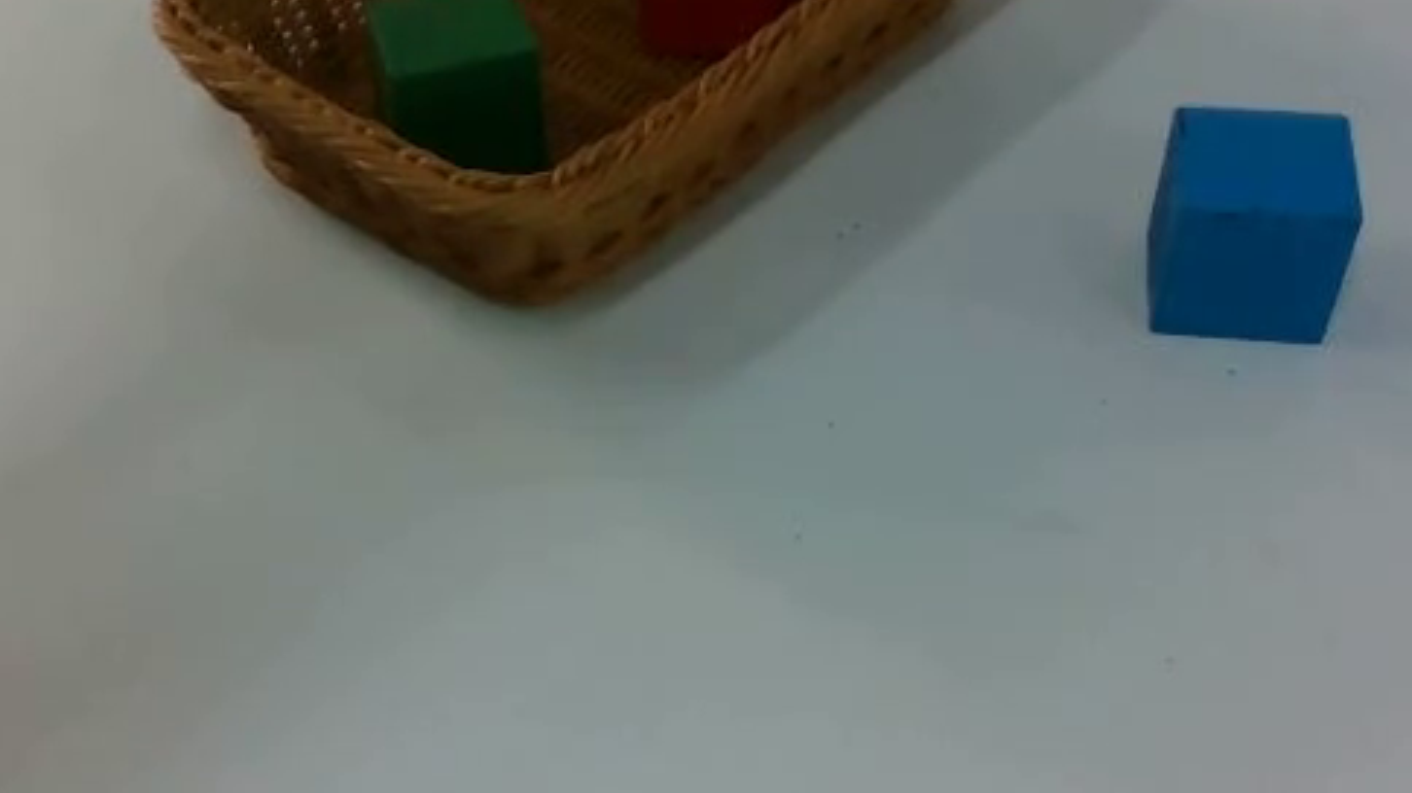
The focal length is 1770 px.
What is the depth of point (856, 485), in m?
0.520
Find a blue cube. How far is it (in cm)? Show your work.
Pixel: (1258, 223)
Edge pixels: (1248, 338), (1261, 108)
Span in the image = sqrt((1261 - 1248)**2 + (338 - 108)**2) = 230 px
Real span ~ 6.8 cm
Depth = focal length * real span / span in the image = 1770 * 6.8 / 230 = 52.3 cm
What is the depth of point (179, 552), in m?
0.526
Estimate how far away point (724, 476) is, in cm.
52.7
